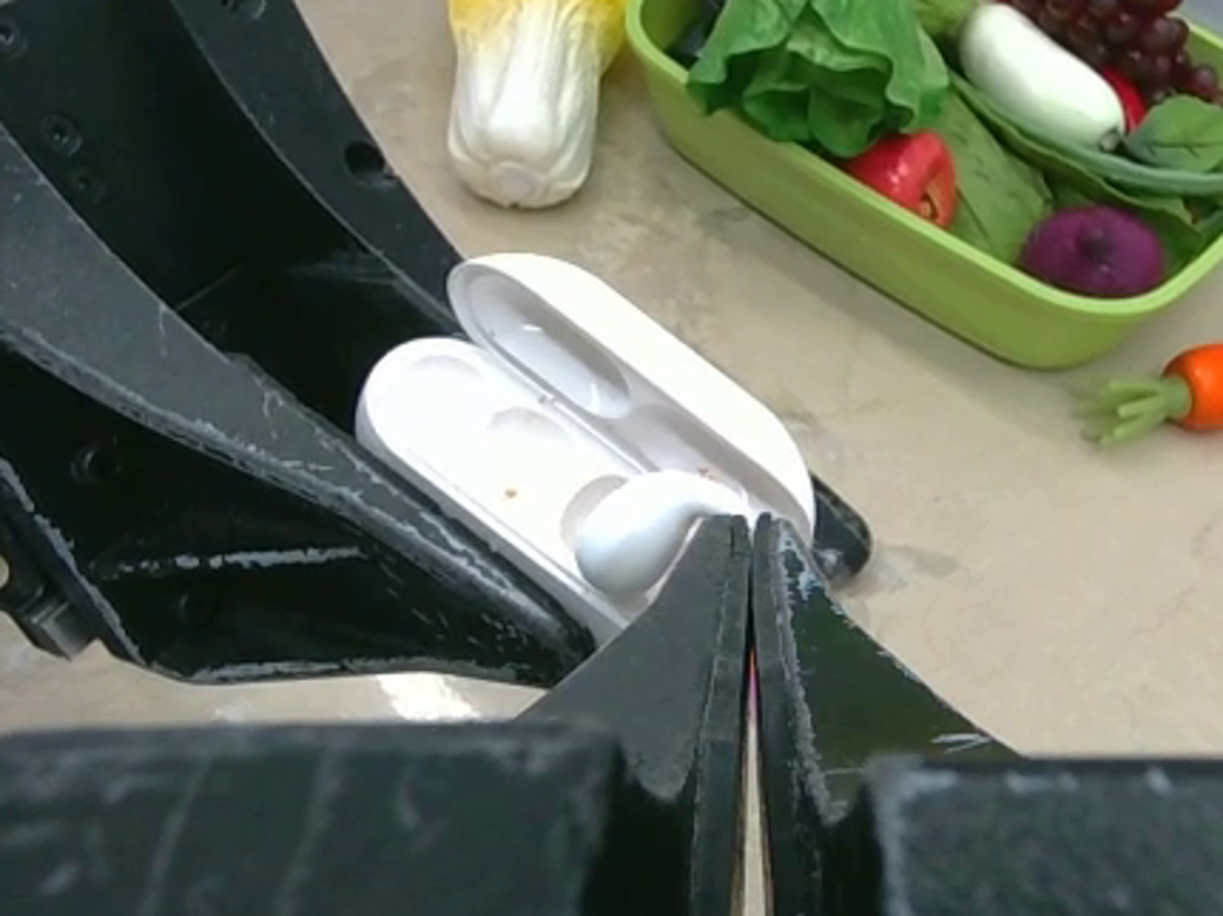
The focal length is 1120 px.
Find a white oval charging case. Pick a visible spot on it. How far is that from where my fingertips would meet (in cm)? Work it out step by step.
Where the fingertips would meet: at (751, 541), depth: about 14.9 cm
White oval charging case: at (564, 396), depth: about 16.9 cm
Forward = object depth - fingertip depth = 16.9 - 14.9 = 2.0 cm
Right of the fingertips: about -2.8 cm
Down from the fingertips: about -1.9 cm
Total distance = sqrt(forward^2 + right^2 + down^2) = sqrt(2.0^2 + (-2.8)^2 + (-1.9)^2) = 3.9 cm
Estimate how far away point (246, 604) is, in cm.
18.2
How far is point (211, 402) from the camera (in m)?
0.153
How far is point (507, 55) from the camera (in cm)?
59.8
